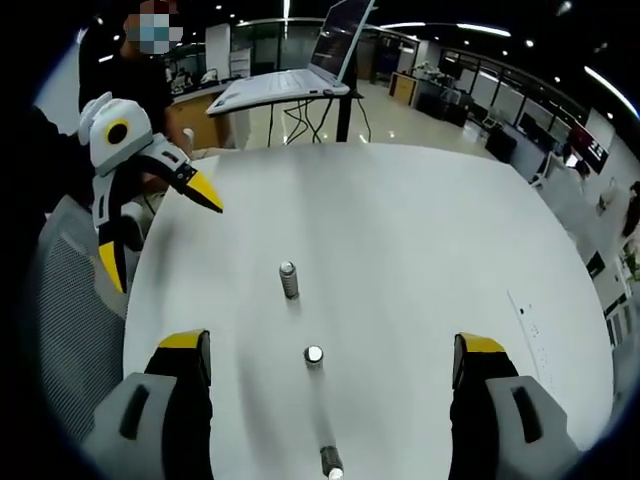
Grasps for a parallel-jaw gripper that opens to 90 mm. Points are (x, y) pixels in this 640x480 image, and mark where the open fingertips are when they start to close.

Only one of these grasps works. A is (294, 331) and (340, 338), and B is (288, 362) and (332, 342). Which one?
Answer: B

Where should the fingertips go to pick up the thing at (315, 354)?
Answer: [[293, 354], [334, 356]]

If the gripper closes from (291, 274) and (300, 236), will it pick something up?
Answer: No

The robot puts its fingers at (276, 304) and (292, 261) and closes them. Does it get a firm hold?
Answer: Yes

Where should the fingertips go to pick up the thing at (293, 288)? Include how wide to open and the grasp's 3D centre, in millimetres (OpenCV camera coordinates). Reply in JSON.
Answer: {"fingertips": [[272, 286], [307, 280]], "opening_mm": 37, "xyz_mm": [-40, 41, 215]}

